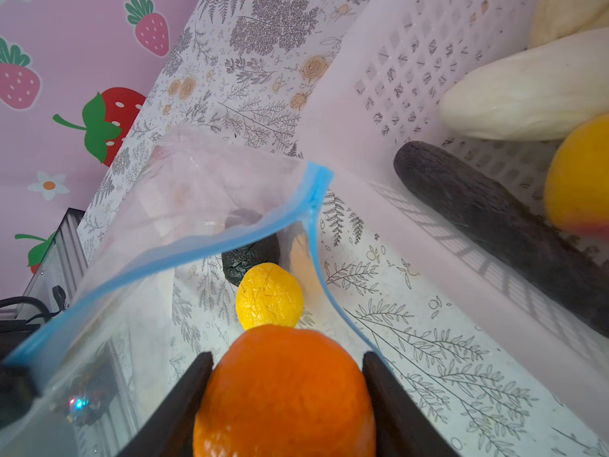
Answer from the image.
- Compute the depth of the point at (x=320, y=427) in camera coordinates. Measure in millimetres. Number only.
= 67
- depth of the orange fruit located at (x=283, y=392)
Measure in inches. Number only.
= 2.7
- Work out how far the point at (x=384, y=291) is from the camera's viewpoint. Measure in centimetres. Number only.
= 21.7
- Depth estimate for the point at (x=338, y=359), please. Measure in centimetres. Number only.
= 8.1
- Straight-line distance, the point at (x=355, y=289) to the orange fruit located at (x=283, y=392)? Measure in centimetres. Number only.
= 16.6
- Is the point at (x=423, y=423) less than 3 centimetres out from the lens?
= Nope.
